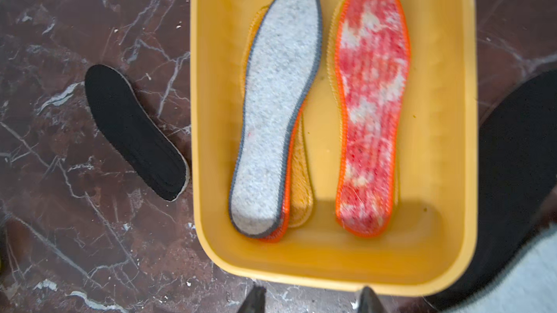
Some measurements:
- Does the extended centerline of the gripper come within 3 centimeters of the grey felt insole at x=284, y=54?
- no
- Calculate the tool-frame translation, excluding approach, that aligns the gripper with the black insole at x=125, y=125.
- Shift 26 centimeters to the left and 5 centimeters down.
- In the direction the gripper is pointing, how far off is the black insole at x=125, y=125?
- Still 28 centimeters.
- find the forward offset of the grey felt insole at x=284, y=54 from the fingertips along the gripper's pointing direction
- Approx. 23 centimeters.
